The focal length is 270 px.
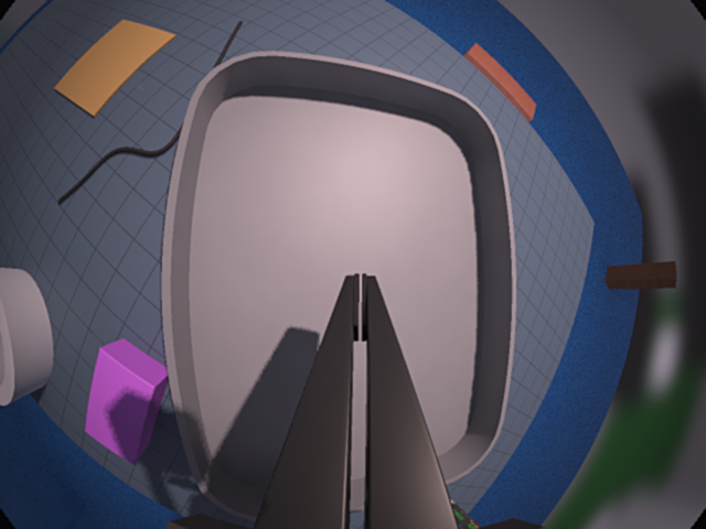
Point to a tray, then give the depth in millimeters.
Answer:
(311,216), 169 millimeters

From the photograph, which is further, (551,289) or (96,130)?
(551,289)

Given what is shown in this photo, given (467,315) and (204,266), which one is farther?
(467,315)

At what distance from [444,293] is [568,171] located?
8.821 ft

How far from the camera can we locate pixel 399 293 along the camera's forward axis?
0.603 feet

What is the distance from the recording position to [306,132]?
17.1cm

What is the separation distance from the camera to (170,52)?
5.54 inches

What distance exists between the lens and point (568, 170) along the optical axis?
5.965 ft

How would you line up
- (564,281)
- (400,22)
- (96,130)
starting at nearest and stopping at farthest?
(96,130), (400,22), (564,281)

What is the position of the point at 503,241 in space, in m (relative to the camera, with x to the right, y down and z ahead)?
(0.118, -0.018, 0.186)

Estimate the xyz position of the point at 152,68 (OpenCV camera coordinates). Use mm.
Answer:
(-170, -166, 137)

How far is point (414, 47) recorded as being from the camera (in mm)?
213

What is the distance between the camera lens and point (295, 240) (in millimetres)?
165

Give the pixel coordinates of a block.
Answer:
(125, 399)

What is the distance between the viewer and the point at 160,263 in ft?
0.46

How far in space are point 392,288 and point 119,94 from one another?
10.93 inches

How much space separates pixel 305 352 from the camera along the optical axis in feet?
0.53

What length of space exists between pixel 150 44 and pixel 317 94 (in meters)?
0.18

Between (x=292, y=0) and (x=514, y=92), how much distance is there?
163.7cm
